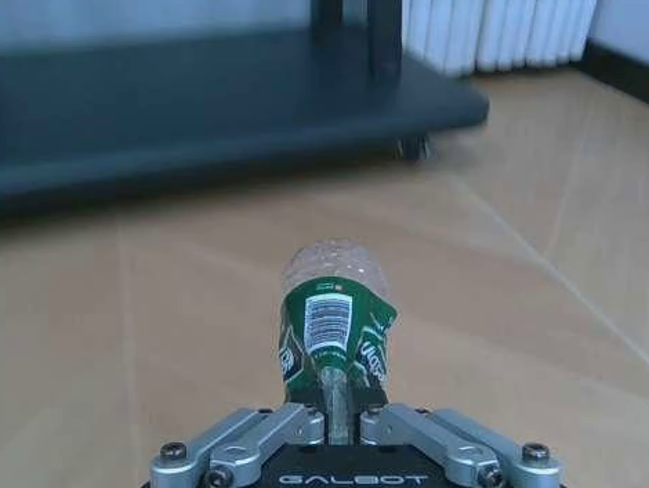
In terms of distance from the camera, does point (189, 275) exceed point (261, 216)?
no

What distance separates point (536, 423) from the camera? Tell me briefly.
About 38.4 centimeters from the camera.

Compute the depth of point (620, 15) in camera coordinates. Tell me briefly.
Depth: 93.5 centimeters.

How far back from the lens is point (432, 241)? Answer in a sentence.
I'd say 55.2 centimeters.

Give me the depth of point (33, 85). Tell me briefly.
Depth: 64.9 centimeters.

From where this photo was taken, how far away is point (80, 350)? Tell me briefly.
Roughly 39.6 centimeters.

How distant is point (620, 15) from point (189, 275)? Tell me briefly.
About 87.2 centimeters apart.

